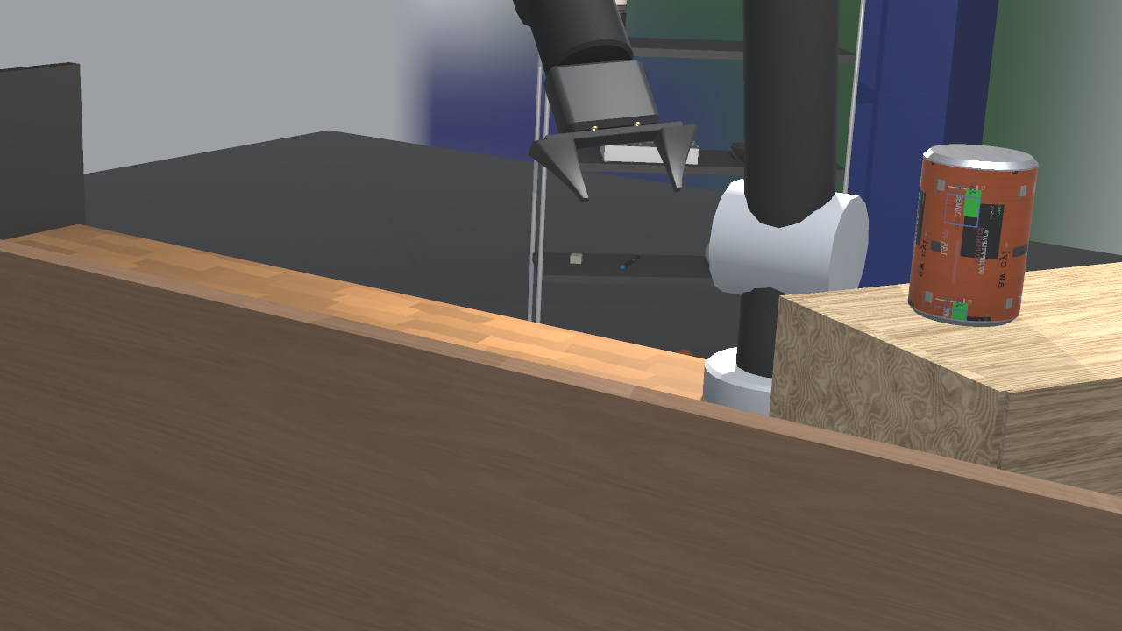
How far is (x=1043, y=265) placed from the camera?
541.2 centimetres

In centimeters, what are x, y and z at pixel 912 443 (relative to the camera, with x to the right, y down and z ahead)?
(21.8, 8.0, 100.9)

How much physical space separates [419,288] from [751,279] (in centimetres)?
335.0

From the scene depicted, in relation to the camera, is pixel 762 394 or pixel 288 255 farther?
pixel 288 255

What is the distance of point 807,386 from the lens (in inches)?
43.35

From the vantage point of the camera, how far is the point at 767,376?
4.897 ft

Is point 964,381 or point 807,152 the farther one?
point 807,152

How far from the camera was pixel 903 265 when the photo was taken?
3747mm

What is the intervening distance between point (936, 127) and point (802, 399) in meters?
2.662

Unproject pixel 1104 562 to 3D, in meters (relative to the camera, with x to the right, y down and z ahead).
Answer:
(0.233, 0.106, 0.696)

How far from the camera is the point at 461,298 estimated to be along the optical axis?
4.688 meters

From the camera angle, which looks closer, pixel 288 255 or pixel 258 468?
pixel 258 468

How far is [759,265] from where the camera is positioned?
1.461 m

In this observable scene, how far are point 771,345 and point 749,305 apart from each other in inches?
1.69

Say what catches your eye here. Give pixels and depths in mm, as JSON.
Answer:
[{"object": "can", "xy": [972, 234], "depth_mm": 1048}]

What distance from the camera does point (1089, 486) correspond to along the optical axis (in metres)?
0.987

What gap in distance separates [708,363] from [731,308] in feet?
10.504

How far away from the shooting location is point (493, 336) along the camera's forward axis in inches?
67.08
